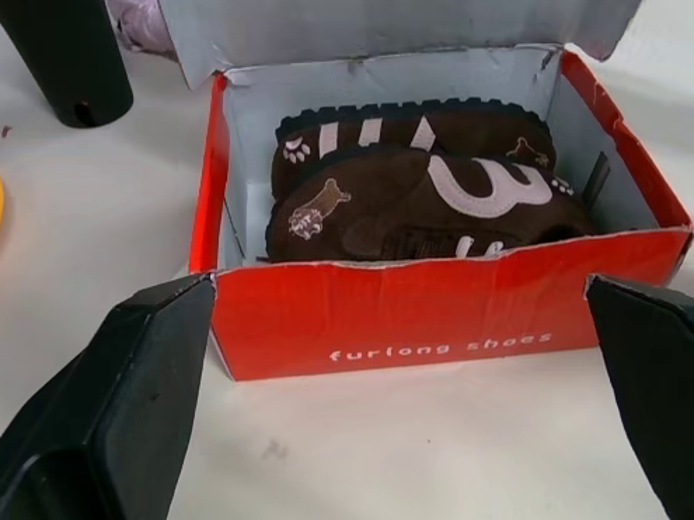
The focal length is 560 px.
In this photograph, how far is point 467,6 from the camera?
0.268m

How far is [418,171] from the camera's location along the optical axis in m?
0.235

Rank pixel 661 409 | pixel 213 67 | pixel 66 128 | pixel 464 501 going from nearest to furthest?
pixel 661 409 < pixel 464 501 < pixel 213 67 < pixel 66 128

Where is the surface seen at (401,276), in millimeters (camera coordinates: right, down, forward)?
(19, 6, 196)

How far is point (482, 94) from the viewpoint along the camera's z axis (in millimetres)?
302

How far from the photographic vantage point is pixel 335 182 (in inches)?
9.39

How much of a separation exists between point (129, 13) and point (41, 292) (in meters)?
0.237

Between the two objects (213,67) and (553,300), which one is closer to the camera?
(553,300)

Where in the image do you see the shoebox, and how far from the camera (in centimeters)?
(440, 337), 23.0 centimeters

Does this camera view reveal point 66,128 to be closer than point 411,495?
No

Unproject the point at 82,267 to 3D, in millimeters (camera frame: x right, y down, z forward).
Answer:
(-145, 4, 306)

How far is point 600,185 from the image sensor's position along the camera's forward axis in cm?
26.1

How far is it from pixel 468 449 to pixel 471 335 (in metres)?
0.046

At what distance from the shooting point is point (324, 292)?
200 millimetres

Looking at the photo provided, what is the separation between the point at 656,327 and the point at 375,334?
15.0 cm

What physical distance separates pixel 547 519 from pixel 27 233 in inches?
12.26

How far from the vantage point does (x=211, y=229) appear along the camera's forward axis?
0.221 m

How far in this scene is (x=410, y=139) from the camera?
0.265 m
